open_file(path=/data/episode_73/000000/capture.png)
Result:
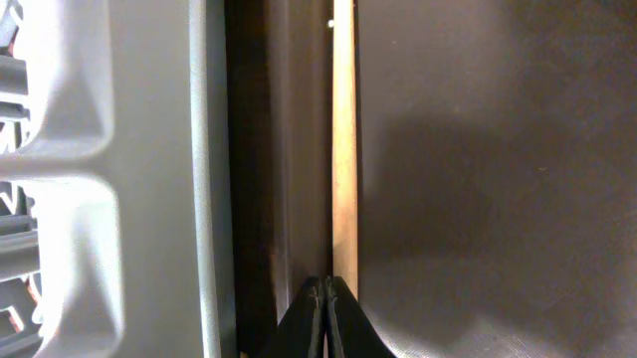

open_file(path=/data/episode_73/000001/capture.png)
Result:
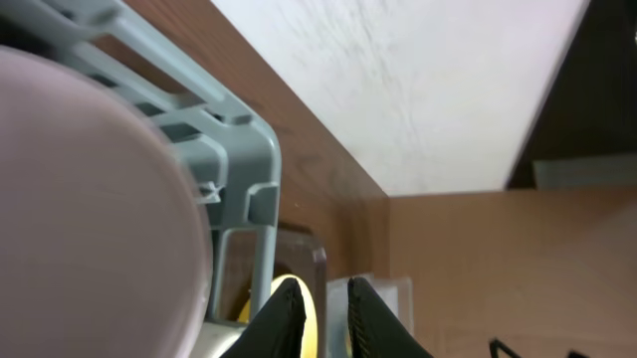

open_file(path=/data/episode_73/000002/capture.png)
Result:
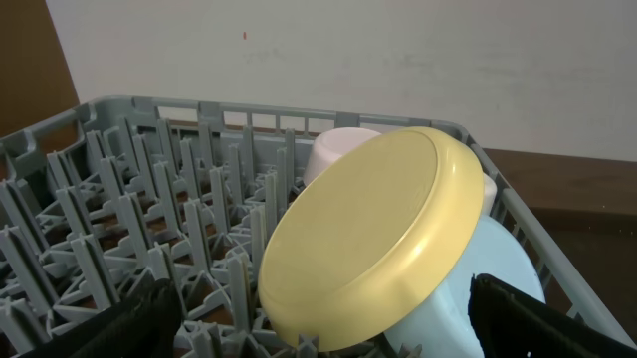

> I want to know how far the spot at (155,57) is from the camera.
Looks like 57.7 centimetres.
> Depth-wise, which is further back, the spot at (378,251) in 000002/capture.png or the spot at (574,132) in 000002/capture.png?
The spot at (574,132) in 000002/capture.png is the more distant one.
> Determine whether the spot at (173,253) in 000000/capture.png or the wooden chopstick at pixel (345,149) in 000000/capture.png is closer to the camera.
The spot at (173,253) in 000000/capture.png, I think.
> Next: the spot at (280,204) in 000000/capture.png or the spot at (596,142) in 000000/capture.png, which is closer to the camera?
That's the spot at (596,142) in 000000/capture.png.
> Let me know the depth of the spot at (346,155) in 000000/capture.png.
It's about 9.7 centimetres away.
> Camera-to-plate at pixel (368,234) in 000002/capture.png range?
Close to 18.4 centimetres.
